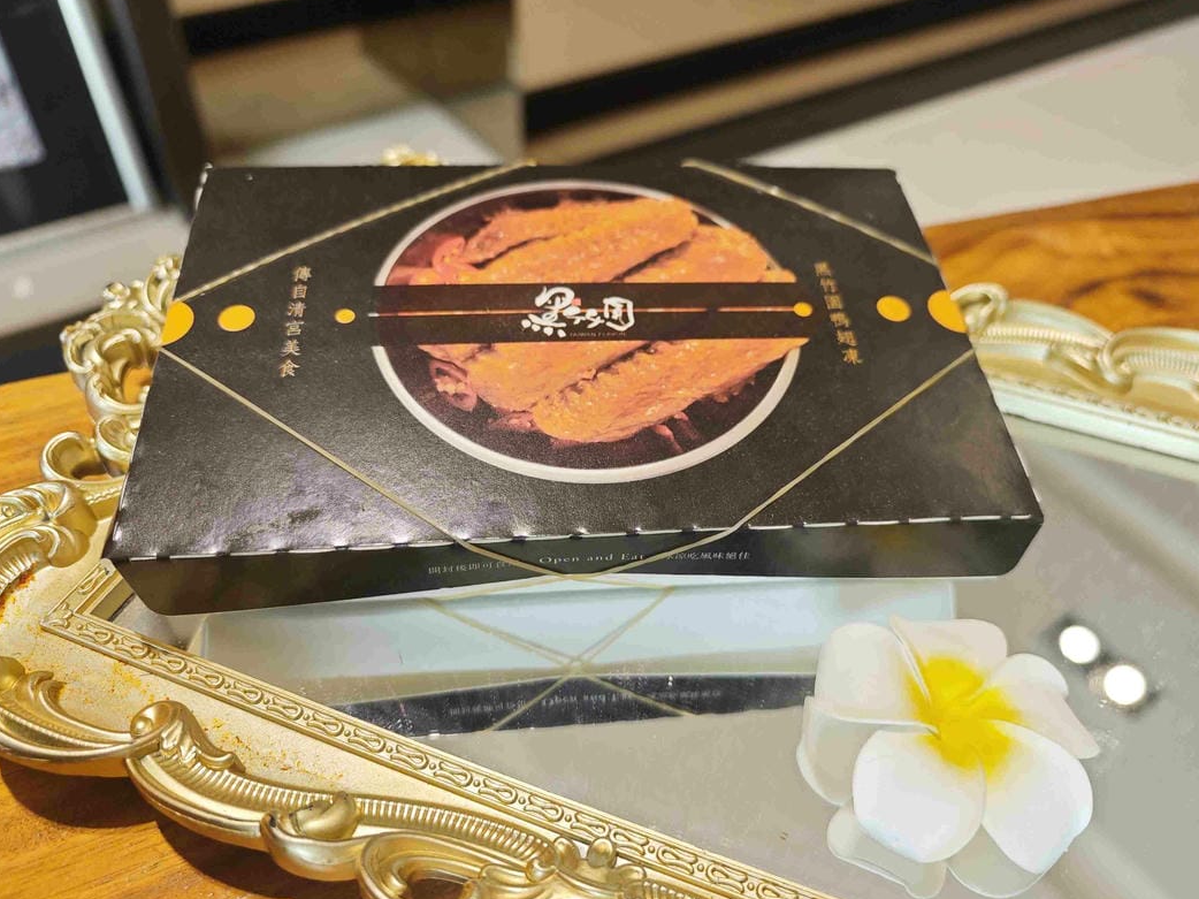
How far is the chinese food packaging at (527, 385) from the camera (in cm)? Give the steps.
Endpoints: (114, 518), (1040, 507)
Physical span ≈ 27.3 cm
Span in the image = sqrt((1040 - 114)^2 + (518 - 507)^2) = 926 px
Focal length ≈ 920 px
Distance from the camera = focal length * physical span / span in the image = 920 * 27.3 / 926 = 27.1 cm
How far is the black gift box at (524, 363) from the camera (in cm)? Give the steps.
Endpoints: (102, 549), (1041, 501)
Physical span ≈ 27.7 cm
Span in the image = sqrt((1041 - 102)^2 + (549 - 501)^2) = 940 px
Distance from the camera = focal length * physical span / span in the image = 920 * 27.7 / 940 = 27.1 cm
